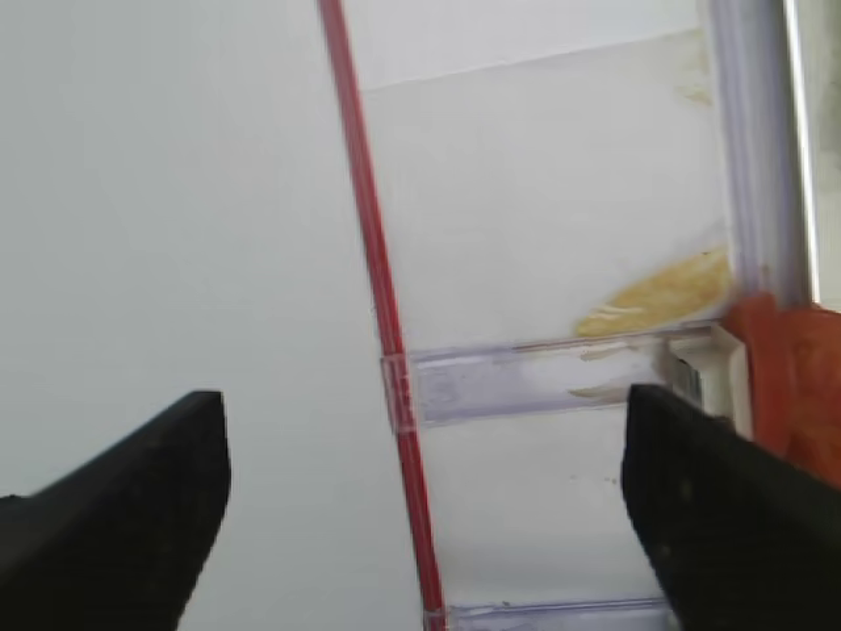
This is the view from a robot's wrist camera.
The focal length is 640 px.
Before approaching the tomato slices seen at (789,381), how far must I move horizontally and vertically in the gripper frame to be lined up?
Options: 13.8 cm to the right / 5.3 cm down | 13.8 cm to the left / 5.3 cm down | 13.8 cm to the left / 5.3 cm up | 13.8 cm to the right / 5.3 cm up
13.8 cm to the right / 5.3 cm down
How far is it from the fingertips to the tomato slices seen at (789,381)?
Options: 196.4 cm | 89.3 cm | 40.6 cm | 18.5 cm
18.5 cm
